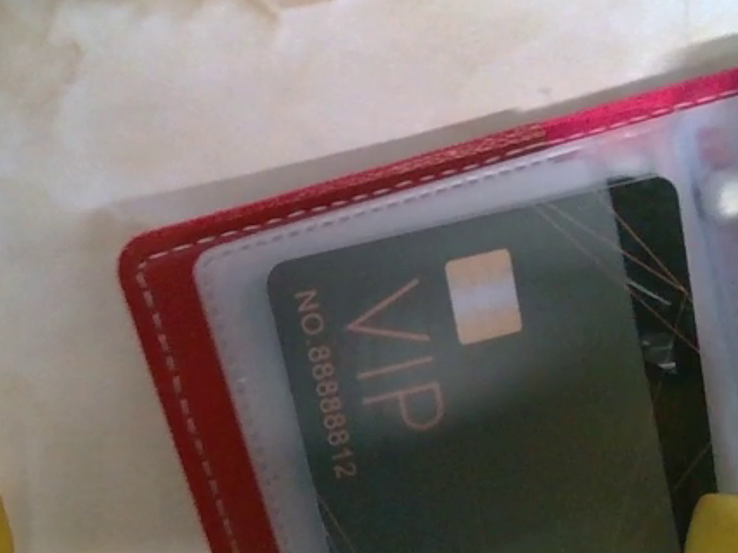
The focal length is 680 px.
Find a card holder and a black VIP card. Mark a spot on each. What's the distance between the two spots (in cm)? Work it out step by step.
Card holder: pixel (305, 366), depth ≈ 8.7 cm
Black VIP card: pixel (494, 370), depth ≈ 8.8 cm
Offset in the image plane ≈ 2.4 cm
Depth offset = 8.8 − 8.7 = 0.1 cm
Straight-line distance = √(offset in the image plane² + depth offset²) = √(2.4² + 0.1²) = 2.4 cm
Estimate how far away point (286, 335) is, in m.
0.087
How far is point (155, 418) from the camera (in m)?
0.098
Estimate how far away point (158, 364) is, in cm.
8.8
